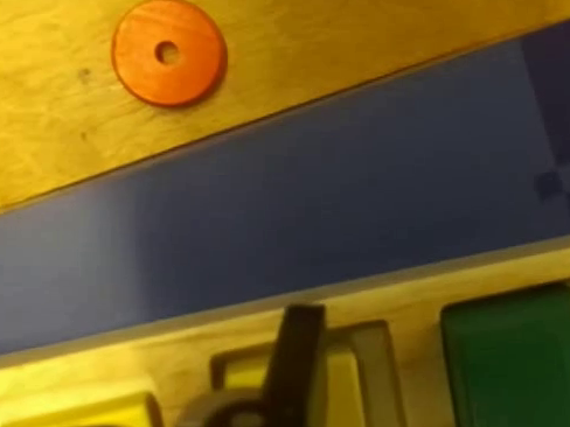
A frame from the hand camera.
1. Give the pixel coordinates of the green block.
(530, 382)
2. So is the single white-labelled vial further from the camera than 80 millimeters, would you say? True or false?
no single white-labelled vial in view
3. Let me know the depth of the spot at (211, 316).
approximately 187 millimeters
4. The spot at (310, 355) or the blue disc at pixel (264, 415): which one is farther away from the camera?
not in this picture
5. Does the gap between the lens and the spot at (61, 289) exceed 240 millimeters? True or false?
false
